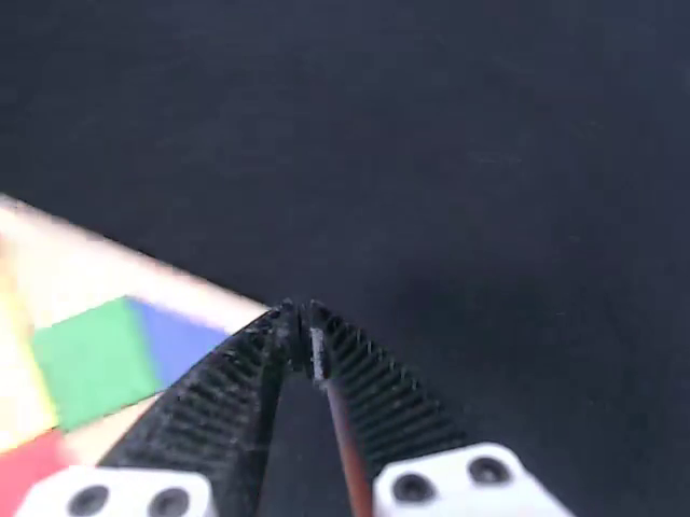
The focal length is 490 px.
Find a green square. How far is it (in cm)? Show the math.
Location: (91, 362)
Edge pixels: (75, 316), (114, 411)
Apparent size = sqrt((114 - 75)^2 + (411 - 316)^2) = 103 px
Actual size: about 3.6 cm
Distance from the camera = focal length * actual size / apparent size = 490 * 3.6 / 103 = 17.1 cm
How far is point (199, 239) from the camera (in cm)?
18.0
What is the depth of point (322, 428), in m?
0.186
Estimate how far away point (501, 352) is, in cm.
19.8
